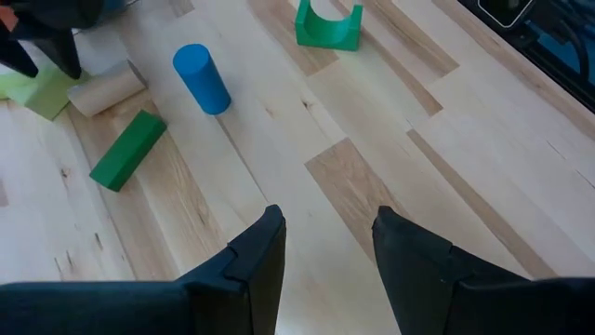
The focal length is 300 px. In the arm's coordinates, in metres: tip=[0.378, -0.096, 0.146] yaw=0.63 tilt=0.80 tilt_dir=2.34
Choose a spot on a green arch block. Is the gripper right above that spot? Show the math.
Green arch block: at (329, 24)
Spot straight below the gripper: (340, 270)
Error right in the picture ≈ 0.003 m
Error up in the picture ≈ 0.228 m
Picture right, in the arm's axes = (cos(yaw), sin(yaw)) = (cos(0.63), sin(0.63)) = (0.808, 0.589)
Picture up, in the arm's axes = (-sin(yaw), cos(yaw)) = (-0.589, 0.808)
Move = error right × picture right + error up × picture up = 0.003 × (0.808, 0.589) + 0.228 × (-0.589, 0.808) = (-0.132, 0.186) m
Target = tip + move = (0.378, -0.096) + (-0.132, 0.186) = (0.246, 0.090) m
Length of the move = √((-0.132)² + 0.186²) = 0.228 m
Lined up (within 0.02 m)? 0.228 ≥ 0.02, so no
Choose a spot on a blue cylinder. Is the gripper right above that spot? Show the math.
Blue cylinder: at (202, 78)
Spot straight below the gripper: (340, 270)
Error right in the picture ≈ -0.098 m
Error up in the picture ≈ 0.137 m
Picture right, in the arm's axes = (cos(yaw), sin(yaw)) = (cos(0.63), sin(0.63)) = (0.808, 0.589)
Picture up, in the arm's axes = (-sin(yaw), cos(yaw)) = (-0.589, 0.808)
Move = error right × picture right + error up × picture up = -0.098 × (0.808, 0.589) + 0.137 × (-0.589, 0.808) = (-0.160, 0.053) m
Target = tip + move = (0.378, -0.096) + (-0.160, 0.053) = (0.218, -0.043) m
Length of the move = √((-0.160)² + 0.053²) = 0.169 m
Lined up (within 0.02 m)? 0.169 ≥ 0.02, so no
